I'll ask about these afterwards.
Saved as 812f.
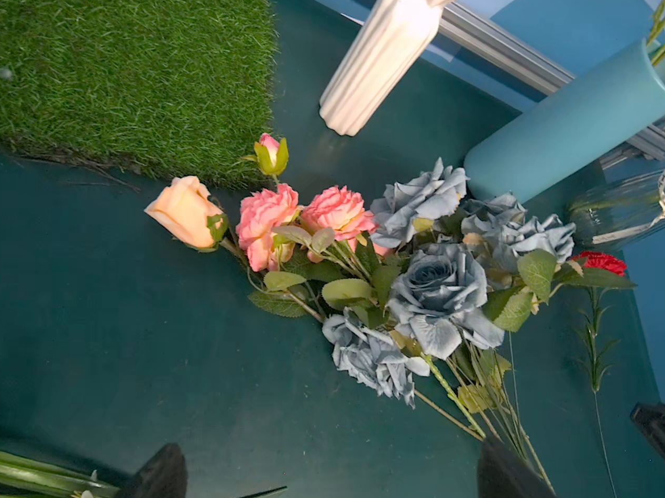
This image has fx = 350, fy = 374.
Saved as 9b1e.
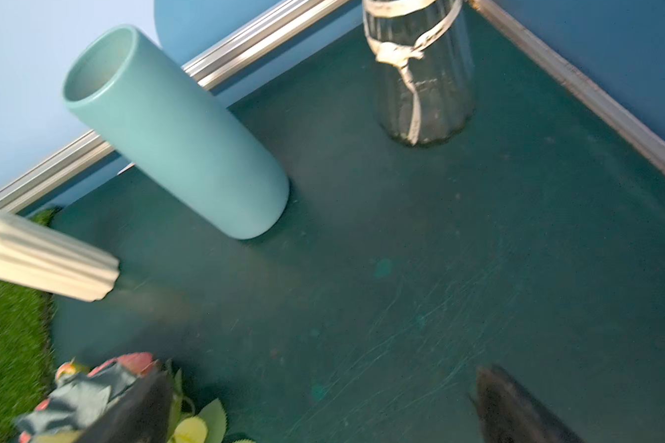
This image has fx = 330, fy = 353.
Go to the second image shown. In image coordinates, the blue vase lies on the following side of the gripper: left.
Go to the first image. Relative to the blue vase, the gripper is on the left.
